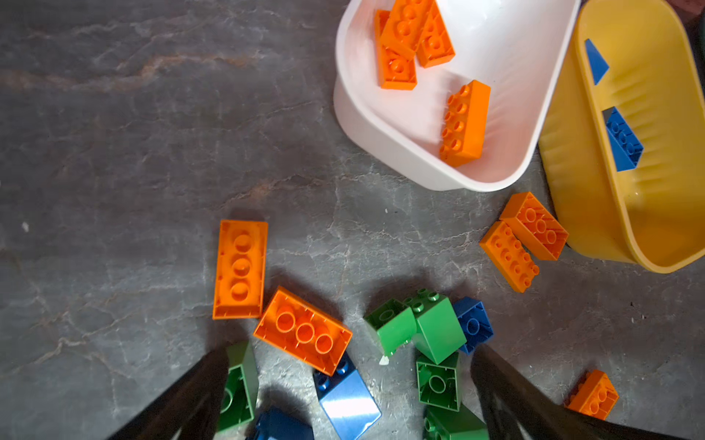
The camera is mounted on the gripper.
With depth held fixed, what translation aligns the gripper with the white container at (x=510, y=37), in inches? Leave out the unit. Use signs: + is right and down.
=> [6.8, -5.1]
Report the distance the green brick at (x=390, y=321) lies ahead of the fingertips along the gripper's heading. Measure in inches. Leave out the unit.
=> 2.8
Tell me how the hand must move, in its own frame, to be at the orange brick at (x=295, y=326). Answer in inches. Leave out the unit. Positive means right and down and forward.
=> [-1.5, 2.3, 2.7]
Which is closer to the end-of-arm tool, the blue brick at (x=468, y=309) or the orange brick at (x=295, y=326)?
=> orange brick
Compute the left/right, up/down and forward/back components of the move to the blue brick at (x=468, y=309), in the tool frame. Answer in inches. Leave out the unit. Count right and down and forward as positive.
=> [4.1, 2.9, 3.8]
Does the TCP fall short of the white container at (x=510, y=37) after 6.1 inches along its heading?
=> Yes.
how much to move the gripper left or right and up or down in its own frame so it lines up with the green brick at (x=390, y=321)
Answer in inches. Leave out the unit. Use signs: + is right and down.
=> [1.3, 2.4]
